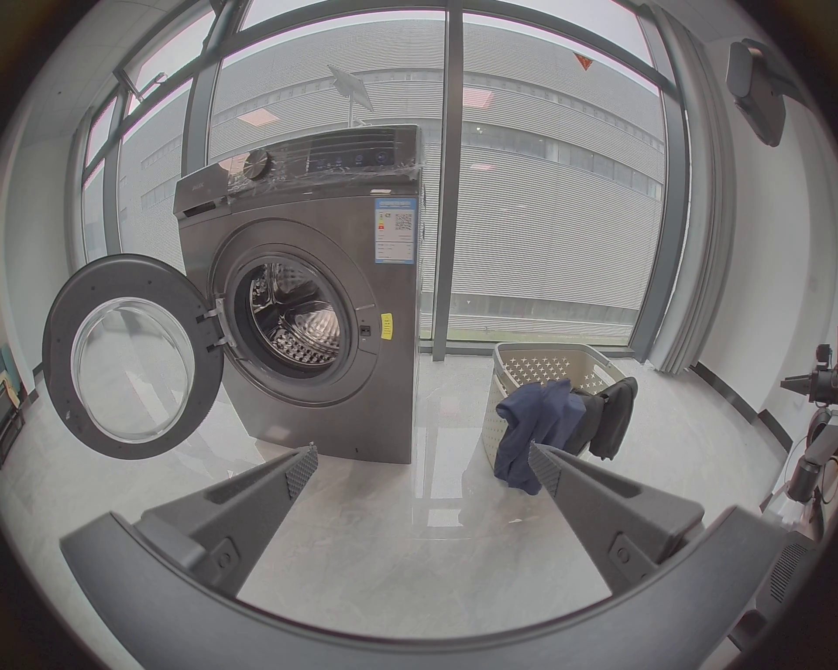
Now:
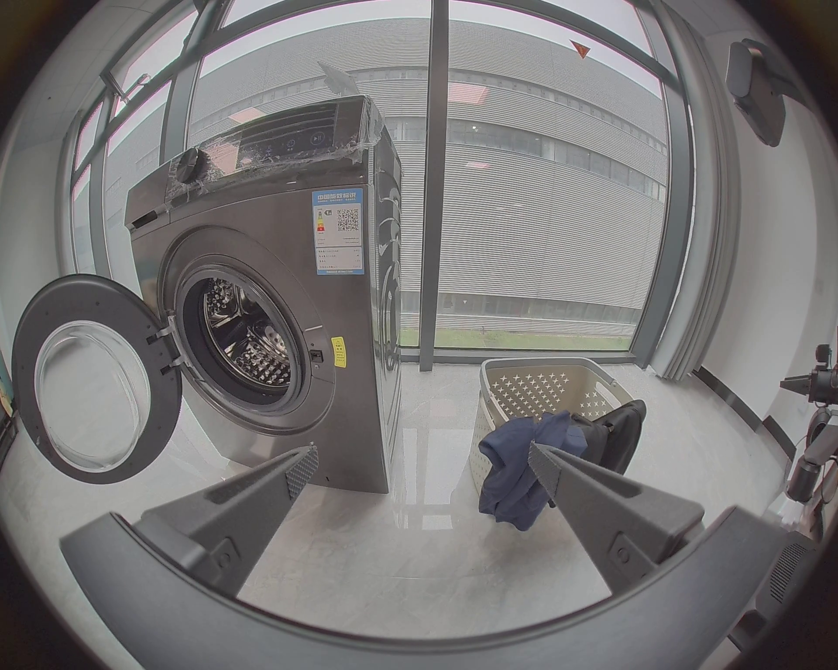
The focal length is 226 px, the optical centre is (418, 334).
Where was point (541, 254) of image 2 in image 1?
[545, 254]
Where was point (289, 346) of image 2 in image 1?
[341, 323]
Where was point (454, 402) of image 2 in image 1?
[465, 388]
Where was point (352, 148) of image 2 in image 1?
[410, 168]
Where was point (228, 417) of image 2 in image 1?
[266, 393]
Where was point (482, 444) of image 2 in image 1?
[498, 407]
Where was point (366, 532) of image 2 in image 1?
[391, 500]
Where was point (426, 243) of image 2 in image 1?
[441, 243]
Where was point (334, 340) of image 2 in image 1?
[384, 316]
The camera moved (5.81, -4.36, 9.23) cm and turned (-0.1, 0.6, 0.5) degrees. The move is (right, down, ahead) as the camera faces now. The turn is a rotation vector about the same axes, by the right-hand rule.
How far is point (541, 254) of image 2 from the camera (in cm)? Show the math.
Match in image 1: (545, 254)
Lens distortion: too large to triangulate
Depth ≈ 102.7 cm
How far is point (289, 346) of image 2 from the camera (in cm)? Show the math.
Match in image 1: (341, 323)
Lens distortion: too large to triangulate
Depth ≈ 35.2 cm
